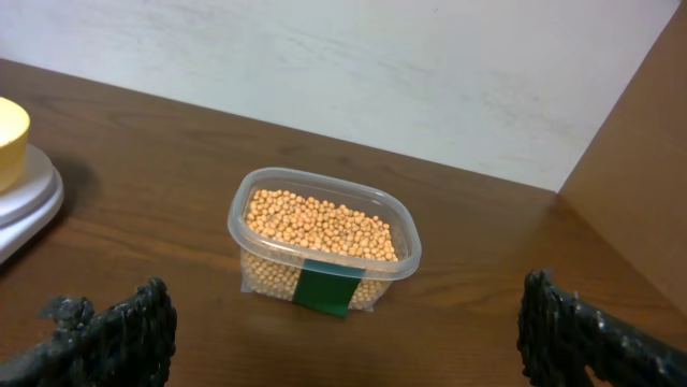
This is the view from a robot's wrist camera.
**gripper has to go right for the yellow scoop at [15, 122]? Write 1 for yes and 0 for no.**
0

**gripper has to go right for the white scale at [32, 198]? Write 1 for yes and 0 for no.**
0

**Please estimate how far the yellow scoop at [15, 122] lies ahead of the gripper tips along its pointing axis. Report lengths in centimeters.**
19.1

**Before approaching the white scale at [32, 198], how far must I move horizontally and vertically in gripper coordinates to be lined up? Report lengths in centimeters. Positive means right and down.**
[-23.4, 4.2]

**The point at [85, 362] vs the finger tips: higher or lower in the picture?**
lower

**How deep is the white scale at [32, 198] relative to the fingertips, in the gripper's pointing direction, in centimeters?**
16.2

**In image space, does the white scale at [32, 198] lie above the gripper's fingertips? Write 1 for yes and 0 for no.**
1

